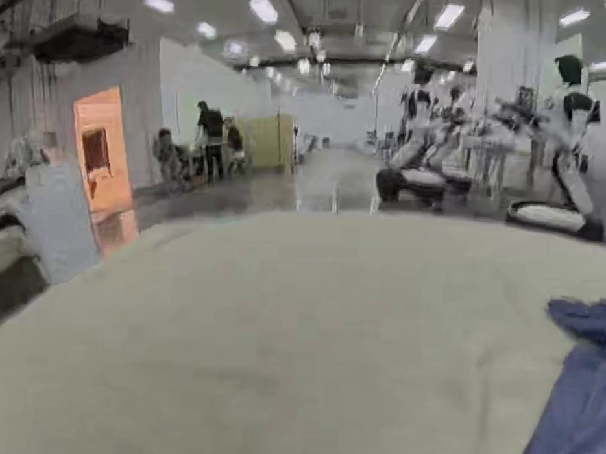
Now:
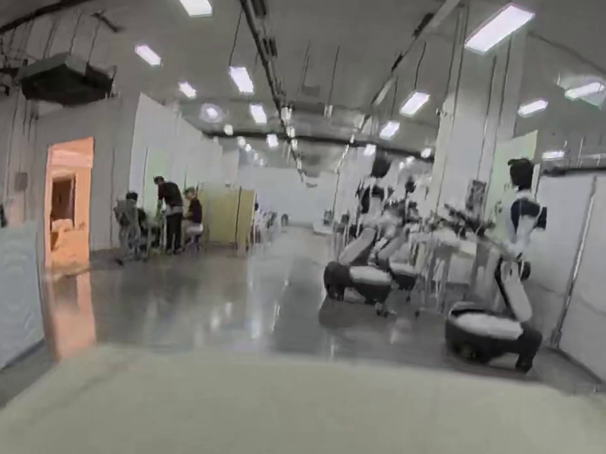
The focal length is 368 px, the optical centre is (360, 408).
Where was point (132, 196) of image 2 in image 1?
[167, 133]
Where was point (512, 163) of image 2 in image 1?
[559, 60]
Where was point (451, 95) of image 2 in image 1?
[487, 5]
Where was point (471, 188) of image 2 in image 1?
[519, 93]
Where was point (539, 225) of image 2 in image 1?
[593, 119]
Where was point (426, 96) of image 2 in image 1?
[460, 8]
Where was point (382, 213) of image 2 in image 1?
[430, 119]
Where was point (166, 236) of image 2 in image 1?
[208, 164]
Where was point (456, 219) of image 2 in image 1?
[508, 113]
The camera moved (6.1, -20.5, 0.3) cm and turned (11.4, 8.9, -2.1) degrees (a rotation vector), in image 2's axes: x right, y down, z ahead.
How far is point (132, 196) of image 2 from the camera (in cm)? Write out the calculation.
Same point in image 1: (167, 133)
Lens distortion: too large to triangulate
Depth ≈ 441.4 cm
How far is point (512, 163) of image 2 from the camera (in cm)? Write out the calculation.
Same point in image 1: (559, 60)
Lens distortion: too large to triangulate
Depth ≈ 209.8 cm
